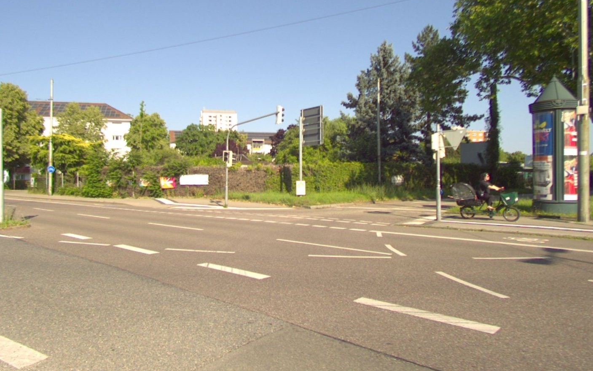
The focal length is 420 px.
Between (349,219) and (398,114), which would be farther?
(398,114)

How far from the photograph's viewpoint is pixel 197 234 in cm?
1142

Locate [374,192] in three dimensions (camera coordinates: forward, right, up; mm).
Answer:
(29661, 5252, -476)

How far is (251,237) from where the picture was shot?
10850mm

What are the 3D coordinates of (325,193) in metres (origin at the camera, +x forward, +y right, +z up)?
(30.41, 2.01, -0.53)

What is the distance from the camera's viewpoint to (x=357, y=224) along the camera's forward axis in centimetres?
1512

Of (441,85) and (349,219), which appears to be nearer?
(349,219)

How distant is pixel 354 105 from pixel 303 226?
101 feet

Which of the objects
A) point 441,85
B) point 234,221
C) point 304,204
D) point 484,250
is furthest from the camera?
point 441,85

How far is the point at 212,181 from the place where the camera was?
101ft

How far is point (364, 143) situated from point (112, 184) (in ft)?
69.0

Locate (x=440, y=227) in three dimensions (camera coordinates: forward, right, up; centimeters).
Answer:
(1350, 436, -125)

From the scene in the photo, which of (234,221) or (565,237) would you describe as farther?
(234,221)

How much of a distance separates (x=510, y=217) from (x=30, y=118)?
247 ft

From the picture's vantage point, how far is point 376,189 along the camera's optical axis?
30037mm

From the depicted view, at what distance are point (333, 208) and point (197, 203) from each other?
30.4 feet

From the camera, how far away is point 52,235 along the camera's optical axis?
35.9 ft

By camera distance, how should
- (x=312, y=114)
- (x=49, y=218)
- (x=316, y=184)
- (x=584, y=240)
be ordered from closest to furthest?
(x=584, y=240), (x=49, y=218), (x=312, y=114), (x=316, y=184)

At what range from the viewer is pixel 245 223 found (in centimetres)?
1471

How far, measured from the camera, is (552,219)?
16.5 metres

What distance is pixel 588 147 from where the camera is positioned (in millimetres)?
15638

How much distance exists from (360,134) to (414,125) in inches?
208

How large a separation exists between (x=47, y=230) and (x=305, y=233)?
7762 millimetres
